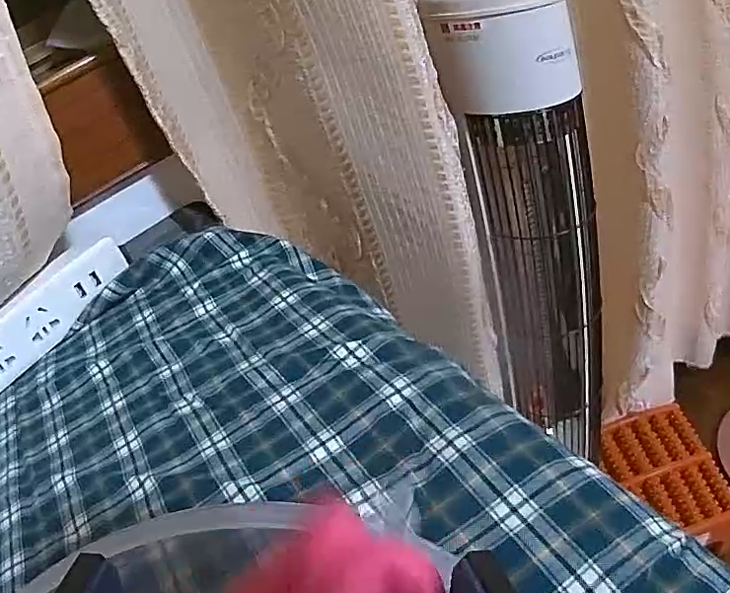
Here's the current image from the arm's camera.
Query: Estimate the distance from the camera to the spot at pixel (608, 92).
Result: about 64.0 cm
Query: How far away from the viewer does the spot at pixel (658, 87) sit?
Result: about 59.5 cm
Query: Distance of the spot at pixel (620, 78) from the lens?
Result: about 61.7 cm
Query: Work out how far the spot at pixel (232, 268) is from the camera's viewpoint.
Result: about 39.4 cm
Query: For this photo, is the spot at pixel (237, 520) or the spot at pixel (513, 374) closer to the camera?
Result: the spot at pixel (237, 520)
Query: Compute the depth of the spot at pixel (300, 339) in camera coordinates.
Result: about 30.5 cm
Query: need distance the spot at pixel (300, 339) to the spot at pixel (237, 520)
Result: about 13.5 cm
